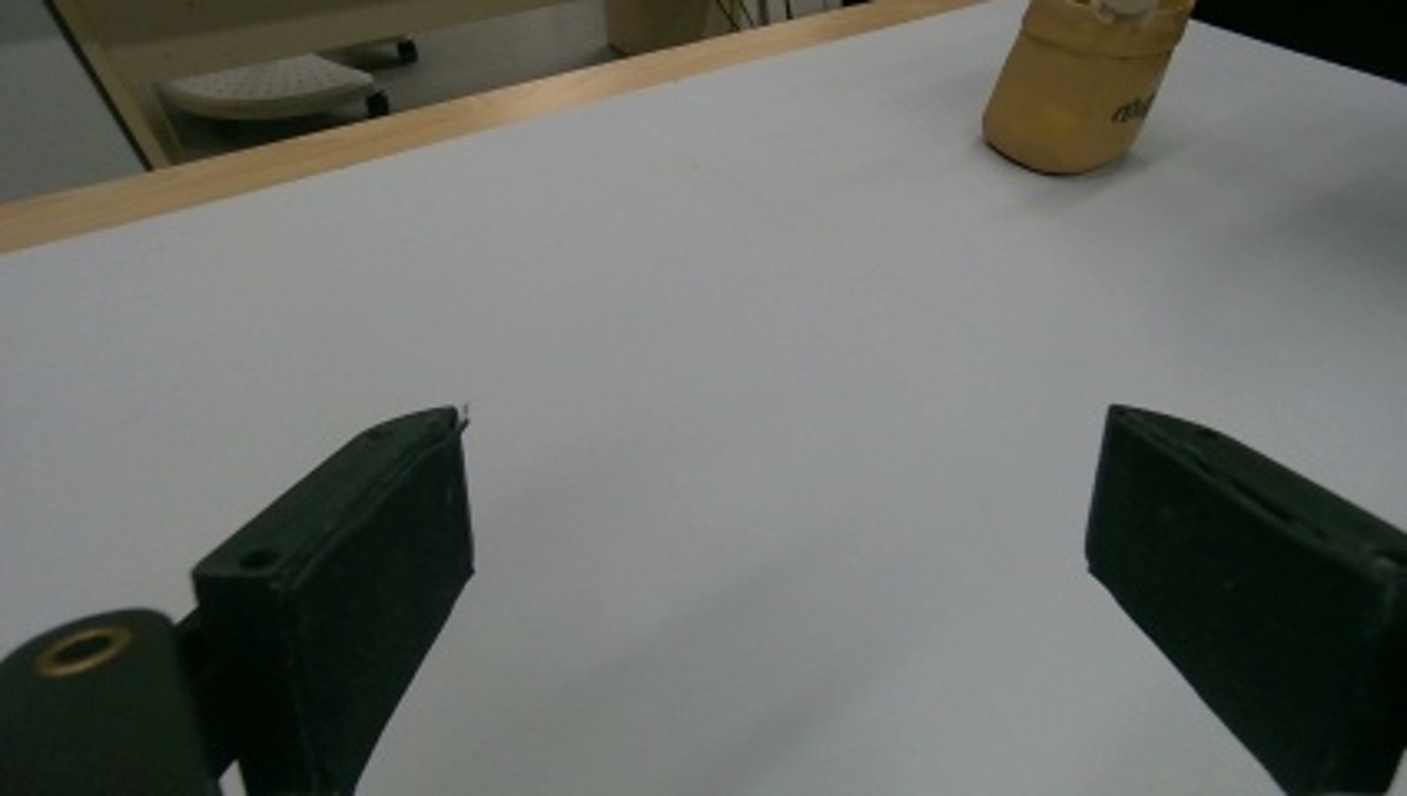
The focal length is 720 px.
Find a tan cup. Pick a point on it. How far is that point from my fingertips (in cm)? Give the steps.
Where the fingertips would meet: pixel (766, 445), depth ≈ 11.4 cm
Tan cup: pixel (1086, 61), depth ≈ 33.2 cm
Forward = object depth − fingertip depth = 33.2 − 11.4 = 21.8 cm
Right of the fingertips ≈ 16.8 cm
Down from the fingertips ≈ -16.4 cm
Distance = √(forward² + right² + down²) = √(21.8² + 16.8² + (-16.4)²) = 32.0 cm
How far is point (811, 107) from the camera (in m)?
0.422
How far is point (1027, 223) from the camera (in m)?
0.337
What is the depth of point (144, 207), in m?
0.369
